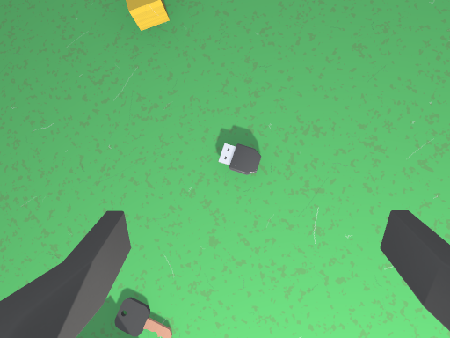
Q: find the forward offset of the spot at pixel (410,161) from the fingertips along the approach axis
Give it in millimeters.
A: 80
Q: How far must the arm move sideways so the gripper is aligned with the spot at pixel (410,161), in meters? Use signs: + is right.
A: 0.114
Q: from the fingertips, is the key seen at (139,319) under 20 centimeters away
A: Yes
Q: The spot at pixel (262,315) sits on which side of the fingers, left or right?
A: right
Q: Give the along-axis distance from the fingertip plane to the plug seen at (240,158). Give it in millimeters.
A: 84
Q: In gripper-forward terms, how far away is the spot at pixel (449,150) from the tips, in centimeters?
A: 8.2
